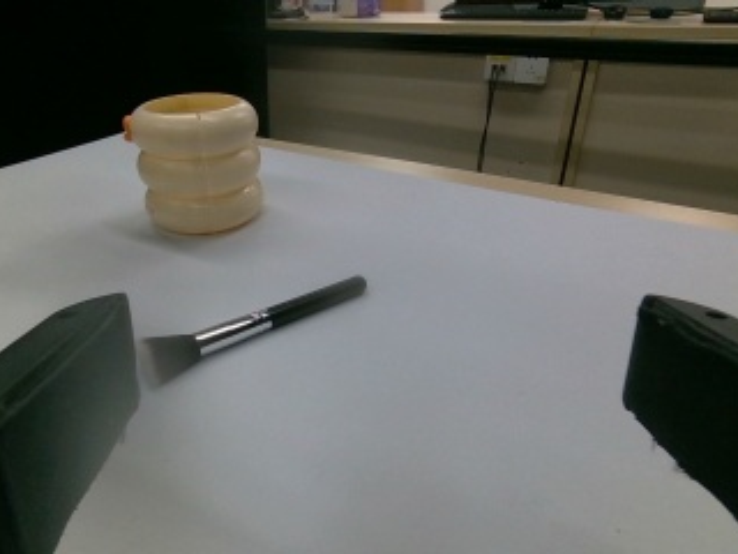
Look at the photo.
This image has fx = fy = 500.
Prompt: narrower than 0.2 m, the cream ribbed cup seen at [190, 130]? (yes/no)
Response: Yes

Prompt: How far away does the cream ribbed cup seen at [190, 130] sit from the point where this was shot in m?
Response: 0.370

Prompt: Report the point-to-point distance between the cream ribbed cup seen at [190, 130] and the makeup brush seen at [176, 352]. Measure in m.
Response: 0.181

Prompt: From where this photo was taken, how far away is the makeup brush seen at [176, 352] in m?
Response: 0.270

